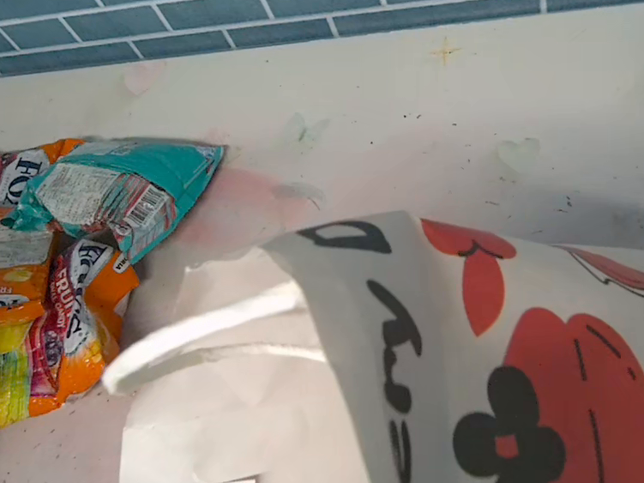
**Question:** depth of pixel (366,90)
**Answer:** I'd estimate 53.4 cm.

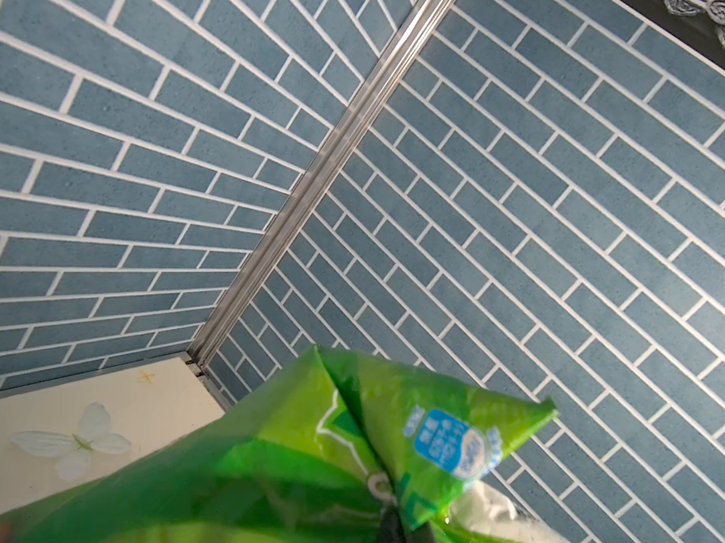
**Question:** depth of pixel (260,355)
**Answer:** I'd estimate 75.8 cm.

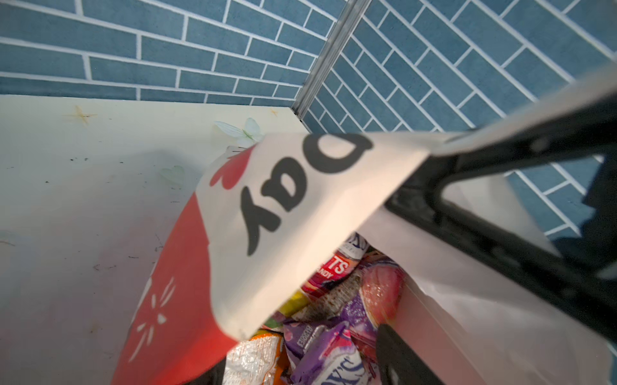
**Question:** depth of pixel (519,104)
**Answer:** I'd estimate 38.7 cm.

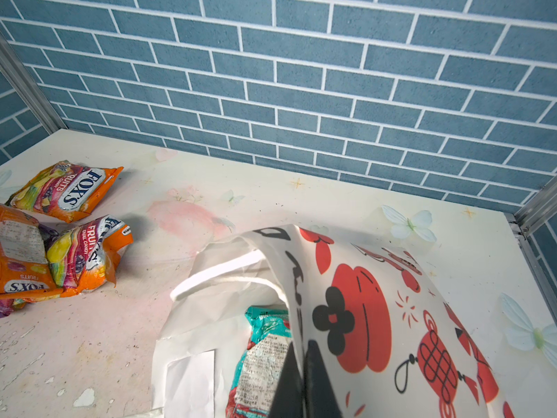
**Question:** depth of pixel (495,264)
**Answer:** I'd estimate 39.2 cm.

